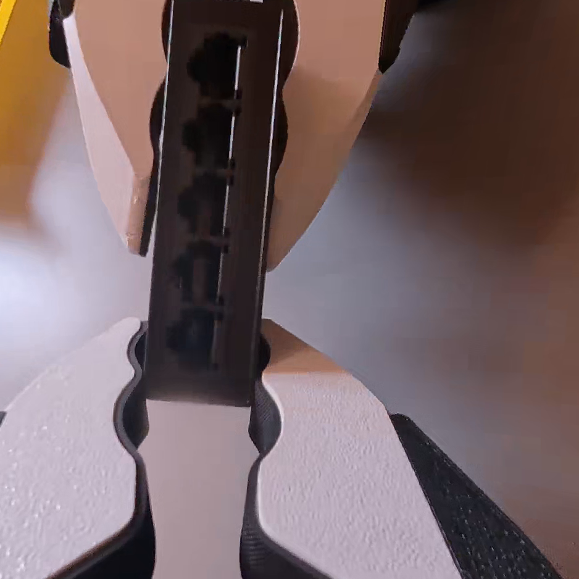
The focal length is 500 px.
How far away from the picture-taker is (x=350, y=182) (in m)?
0.239

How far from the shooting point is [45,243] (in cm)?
24.9

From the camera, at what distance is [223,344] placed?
0.103 metres

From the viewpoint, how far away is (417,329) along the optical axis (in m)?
0.207

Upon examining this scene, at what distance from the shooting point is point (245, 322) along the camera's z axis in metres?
0.104

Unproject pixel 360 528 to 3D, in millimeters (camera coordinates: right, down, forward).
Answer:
(10, 35, 71)

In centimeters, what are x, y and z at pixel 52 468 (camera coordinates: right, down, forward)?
(-3.8, 2.9, 7.2)

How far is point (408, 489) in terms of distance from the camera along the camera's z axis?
79 millimetres

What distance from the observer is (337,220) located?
0.232 metres

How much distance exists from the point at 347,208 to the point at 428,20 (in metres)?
0.102

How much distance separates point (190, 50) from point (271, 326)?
62 mm

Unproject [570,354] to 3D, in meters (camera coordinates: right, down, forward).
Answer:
(0.097, 0.026, 0.196)

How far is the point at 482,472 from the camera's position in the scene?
0.181 metres

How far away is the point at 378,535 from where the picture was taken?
0.230 ft
